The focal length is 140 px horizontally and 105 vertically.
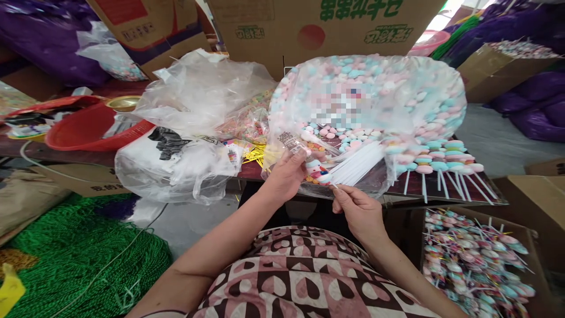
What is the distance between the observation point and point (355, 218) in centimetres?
22.4

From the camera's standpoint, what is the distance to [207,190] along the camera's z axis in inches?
13.70

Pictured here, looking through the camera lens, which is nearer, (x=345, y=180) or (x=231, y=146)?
(x=345, y=180)

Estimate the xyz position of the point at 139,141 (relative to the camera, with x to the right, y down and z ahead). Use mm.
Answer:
(-407, -66, 397)

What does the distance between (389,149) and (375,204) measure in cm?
19.3

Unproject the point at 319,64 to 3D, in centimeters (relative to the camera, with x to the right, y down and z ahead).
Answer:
(10.9, -35.4, 39.3)

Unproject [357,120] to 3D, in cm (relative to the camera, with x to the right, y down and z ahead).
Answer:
(21.3, -14.0, 38.3)

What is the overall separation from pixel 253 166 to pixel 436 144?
1.561 ft

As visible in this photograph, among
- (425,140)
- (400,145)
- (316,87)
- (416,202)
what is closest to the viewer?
(400,145)

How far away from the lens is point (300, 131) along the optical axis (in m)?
0.428

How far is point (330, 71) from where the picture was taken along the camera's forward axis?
1.335 feet

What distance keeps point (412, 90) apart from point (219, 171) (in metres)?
0.533

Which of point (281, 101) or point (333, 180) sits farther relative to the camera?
point (281, 101)

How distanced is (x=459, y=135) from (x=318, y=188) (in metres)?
0.468

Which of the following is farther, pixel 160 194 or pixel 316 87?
pixel 316 87

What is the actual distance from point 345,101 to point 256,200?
416mm

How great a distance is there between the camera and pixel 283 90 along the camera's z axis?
0.439m

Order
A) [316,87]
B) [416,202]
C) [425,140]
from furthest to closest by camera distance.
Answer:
[416,202], [316,87], [425,140]

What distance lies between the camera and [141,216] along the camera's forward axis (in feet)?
3.162

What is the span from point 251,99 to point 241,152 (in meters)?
0.262

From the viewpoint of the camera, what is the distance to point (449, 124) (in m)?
0.344

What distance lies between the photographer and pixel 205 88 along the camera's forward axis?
0.350m

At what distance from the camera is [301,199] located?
0.965 m
